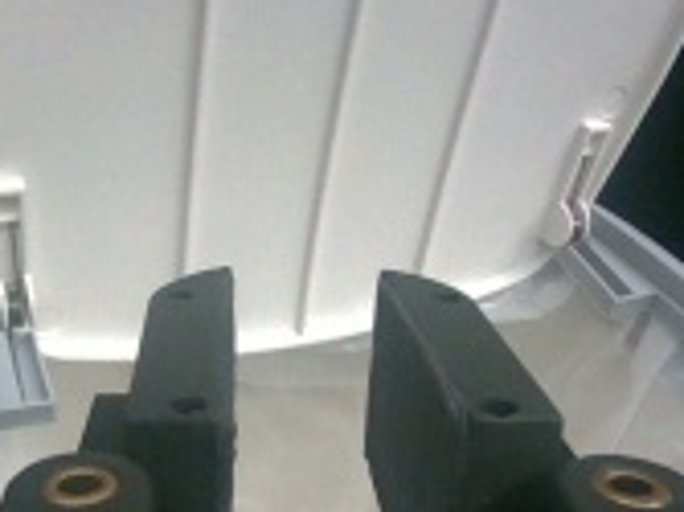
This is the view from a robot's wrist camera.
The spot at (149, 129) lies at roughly 177 mm from the camera.
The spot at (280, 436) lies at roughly 298 mm from the camera.
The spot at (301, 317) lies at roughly 226 mm from the camera.
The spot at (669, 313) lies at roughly 233 mm from the camera.
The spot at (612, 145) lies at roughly 237 mm from the camera.
